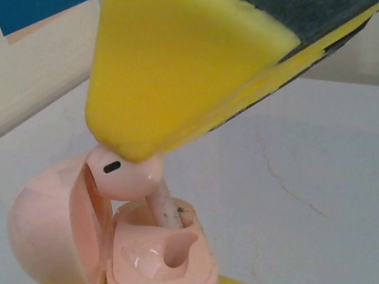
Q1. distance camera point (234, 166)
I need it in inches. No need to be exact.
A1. 18

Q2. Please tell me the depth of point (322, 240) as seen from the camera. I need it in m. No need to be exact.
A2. 0.34

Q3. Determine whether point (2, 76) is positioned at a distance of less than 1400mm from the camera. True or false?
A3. true

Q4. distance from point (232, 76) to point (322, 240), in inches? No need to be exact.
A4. 13

